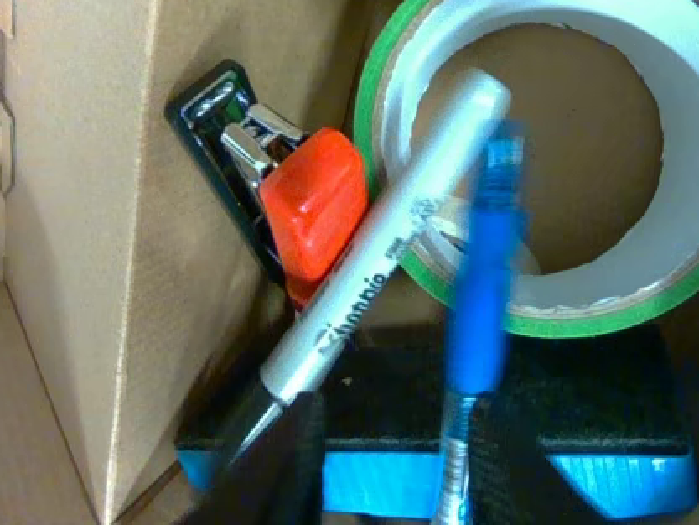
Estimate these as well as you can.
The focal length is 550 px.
Question: Is the arm lined up on the marker at column 307, row 351, give or take 0.01 m?
Answer: No.

Question: The green tape roll — how much sideways and how much up or down to line up?
Answer: That's 0.046 m to the right and 0.003 m up.

Question: Forward gap along the approach axis between gripper tips and the marker at column 307, row 351?
Answer: Close to 0.025 m.

